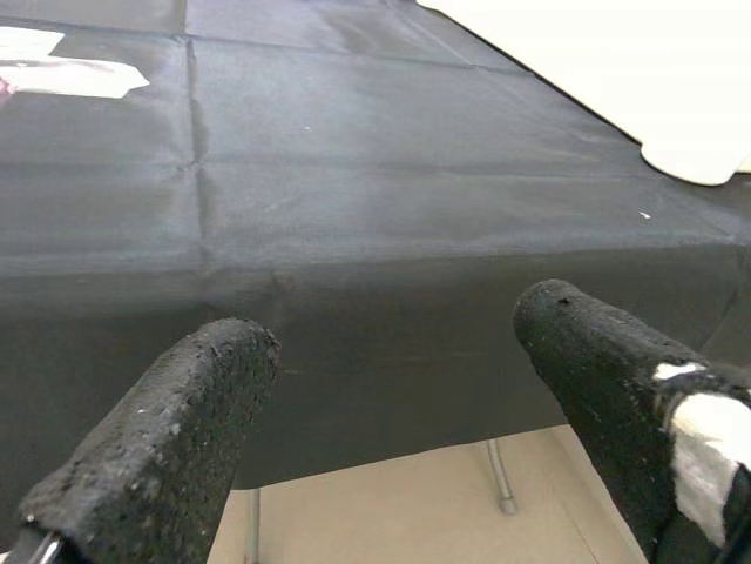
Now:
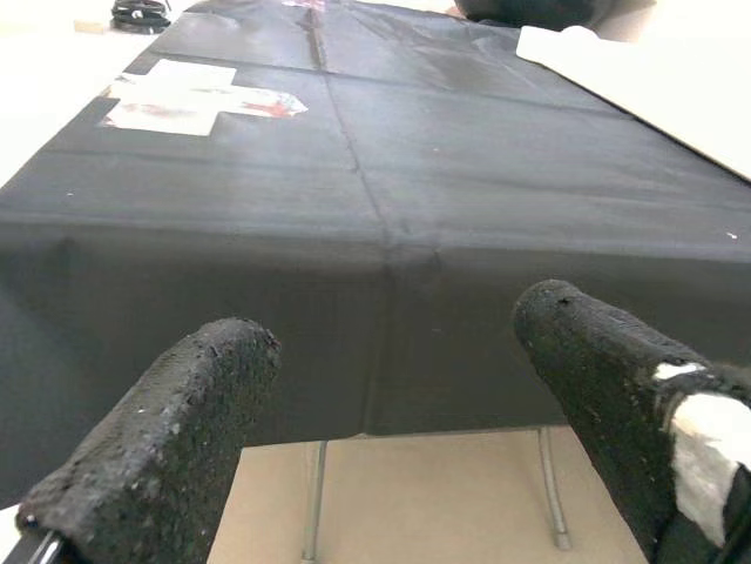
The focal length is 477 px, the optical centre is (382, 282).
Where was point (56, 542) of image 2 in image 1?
on the gripper
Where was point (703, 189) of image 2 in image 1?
[616, 156]
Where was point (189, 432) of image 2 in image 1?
on the gripper
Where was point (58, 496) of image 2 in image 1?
on the gripper
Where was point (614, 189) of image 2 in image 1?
[518, 164]
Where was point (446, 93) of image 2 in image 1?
[335, 56]
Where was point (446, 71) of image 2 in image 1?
[341, 29]
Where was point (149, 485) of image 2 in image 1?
on the gripper
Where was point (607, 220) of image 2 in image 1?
[507, 206]
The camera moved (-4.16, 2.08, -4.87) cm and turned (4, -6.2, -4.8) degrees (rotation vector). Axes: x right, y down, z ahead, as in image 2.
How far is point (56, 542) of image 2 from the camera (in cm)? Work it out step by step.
In image 1: it moves with the camera, so can't triangulate
Estimated depth: about 5.0 cm
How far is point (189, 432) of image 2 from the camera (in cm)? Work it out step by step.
In image 1: it moves with the camera, so can't triangulate
Estimated depth: about 6.4 cm
